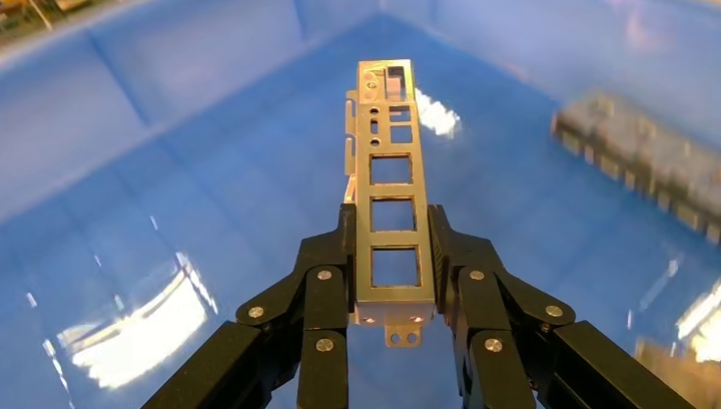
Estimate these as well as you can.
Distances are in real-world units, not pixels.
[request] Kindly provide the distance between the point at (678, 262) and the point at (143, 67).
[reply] 11.4 inches
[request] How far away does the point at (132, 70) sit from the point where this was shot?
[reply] That's 9.8 inches.
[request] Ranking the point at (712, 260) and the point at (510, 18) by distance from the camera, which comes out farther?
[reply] Probably the point at (510, 18).
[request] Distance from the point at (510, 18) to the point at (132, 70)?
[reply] Around 8.8 inches, point to point.
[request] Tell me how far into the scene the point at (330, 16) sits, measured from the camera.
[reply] Maybe 12.3 inches.
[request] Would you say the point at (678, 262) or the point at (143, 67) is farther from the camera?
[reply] The point at (143, 67) lies farther out.
